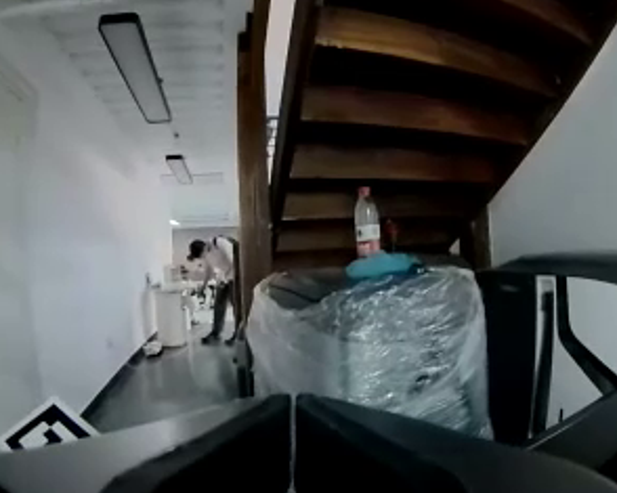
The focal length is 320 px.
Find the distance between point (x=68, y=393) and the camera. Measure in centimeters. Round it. ~169cm.
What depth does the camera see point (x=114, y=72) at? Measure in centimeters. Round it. ~206cm.
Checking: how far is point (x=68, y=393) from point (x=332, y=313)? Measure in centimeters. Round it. ~213cm.
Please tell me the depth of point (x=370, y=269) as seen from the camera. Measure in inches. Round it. ~29in.
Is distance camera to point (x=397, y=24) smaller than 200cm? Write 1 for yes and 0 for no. 1
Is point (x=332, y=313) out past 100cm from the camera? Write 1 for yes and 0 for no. 0
